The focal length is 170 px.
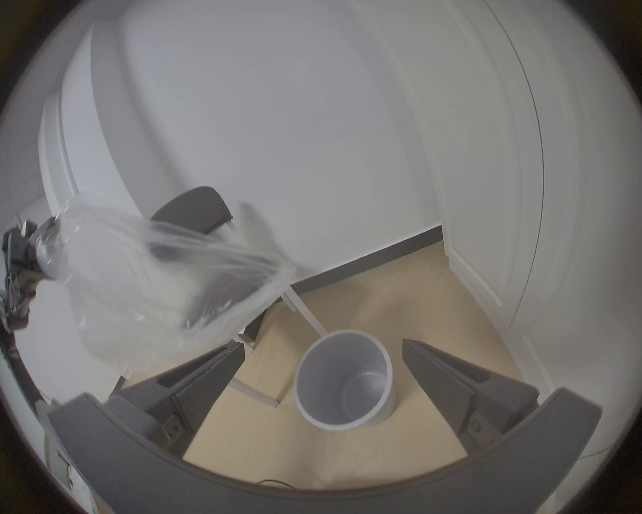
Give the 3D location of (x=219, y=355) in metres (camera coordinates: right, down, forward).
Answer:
(-0.049, 0.047, 0.068)

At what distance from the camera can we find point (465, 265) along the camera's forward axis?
473 mm

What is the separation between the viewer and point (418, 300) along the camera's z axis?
2.061 ft

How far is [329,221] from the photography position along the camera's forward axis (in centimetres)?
81.1

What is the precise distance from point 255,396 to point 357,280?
0.701m

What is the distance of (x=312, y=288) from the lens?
1024 mm

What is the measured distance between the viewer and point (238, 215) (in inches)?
31.87

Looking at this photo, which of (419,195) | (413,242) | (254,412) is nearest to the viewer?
(254,412)

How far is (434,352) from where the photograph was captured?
2.62 inches

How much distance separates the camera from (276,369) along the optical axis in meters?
0.674

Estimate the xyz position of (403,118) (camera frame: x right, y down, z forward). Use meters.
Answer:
(0.335, -0.567, 0.546)

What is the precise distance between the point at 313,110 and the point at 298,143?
0.494ft

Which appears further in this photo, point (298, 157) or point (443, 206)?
point (298, 157)

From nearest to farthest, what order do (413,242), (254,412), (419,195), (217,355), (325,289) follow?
(217,355) → (254,412) → (419,195) → (413,242) → (325,289)

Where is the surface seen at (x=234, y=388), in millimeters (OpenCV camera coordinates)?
(-276, 412, 430)

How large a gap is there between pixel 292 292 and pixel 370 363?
0.321 metres

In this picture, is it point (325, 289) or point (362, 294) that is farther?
point (325, 289)

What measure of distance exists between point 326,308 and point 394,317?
13.58 inches

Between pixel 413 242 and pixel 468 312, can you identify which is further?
pixel 413 242

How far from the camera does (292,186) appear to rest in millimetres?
732

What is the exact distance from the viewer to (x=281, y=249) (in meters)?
0.906

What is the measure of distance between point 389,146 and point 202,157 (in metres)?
0.854

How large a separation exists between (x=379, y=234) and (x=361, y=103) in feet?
1.937
